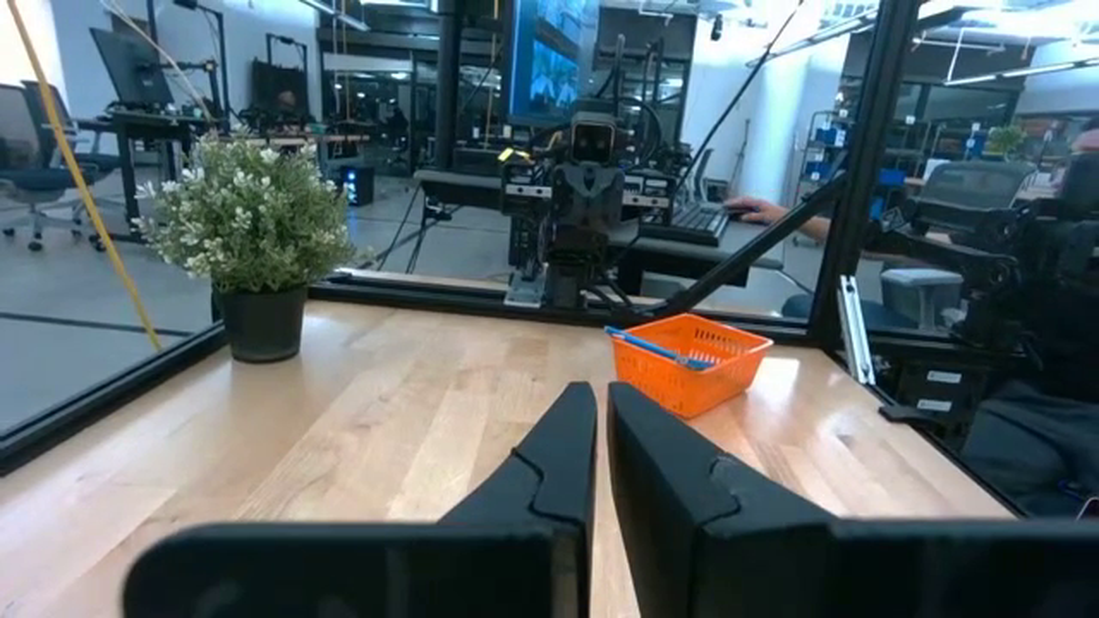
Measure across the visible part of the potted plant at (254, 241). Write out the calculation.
Real span ≈ 14.0 cm
Edges: (207, 277), (332, 184)
Span in the image = √((332 - 207)² + (277 - 184)²) = 156 px
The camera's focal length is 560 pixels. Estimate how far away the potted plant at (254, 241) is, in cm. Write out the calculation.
Depth = focal length × real span / span in the image = 560 × 14.0 / 156 = 50.3 cm
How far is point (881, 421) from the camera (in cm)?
56.5
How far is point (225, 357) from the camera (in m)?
0.56
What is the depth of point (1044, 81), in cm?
364.5
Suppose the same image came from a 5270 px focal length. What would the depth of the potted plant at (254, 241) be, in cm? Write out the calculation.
Depth = focal length × real span / span in the image = 5270 × 14.0 / 156 = 472.9 cm
